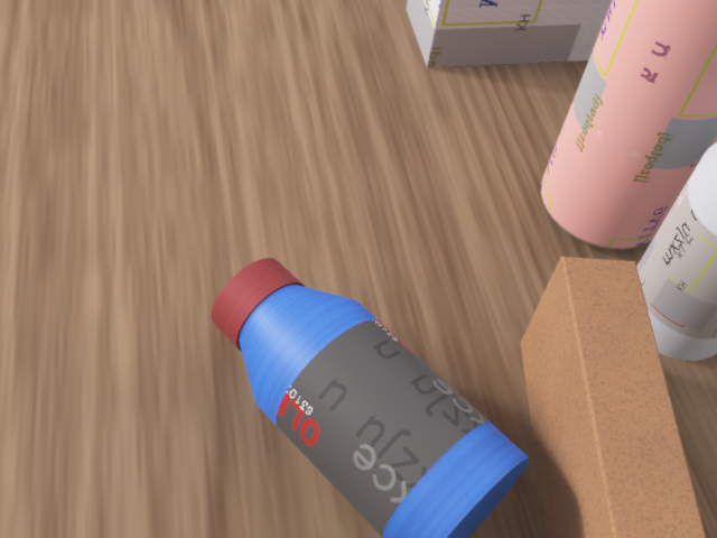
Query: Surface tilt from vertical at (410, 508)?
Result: 38°
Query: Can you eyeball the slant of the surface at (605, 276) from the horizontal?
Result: 0°
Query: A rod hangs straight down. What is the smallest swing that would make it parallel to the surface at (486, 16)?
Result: 0°
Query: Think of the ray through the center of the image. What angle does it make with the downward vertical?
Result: 38°
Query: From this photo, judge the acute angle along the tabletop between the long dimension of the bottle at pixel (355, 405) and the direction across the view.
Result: 46°
